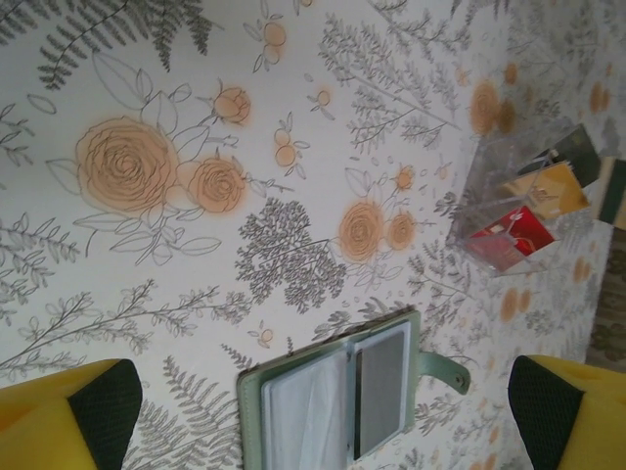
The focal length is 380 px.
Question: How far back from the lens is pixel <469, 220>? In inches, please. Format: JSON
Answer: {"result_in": 12.6}

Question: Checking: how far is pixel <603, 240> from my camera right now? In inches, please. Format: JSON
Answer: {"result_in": 24.1}

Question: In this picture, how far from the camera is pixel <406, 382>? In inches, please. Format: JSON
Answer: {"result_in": 12.0}

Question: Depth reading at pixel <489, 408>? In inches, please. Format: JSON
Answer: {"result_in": 17.0}

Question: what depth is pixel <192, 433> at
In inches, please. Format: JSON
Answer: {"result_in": 7.8}

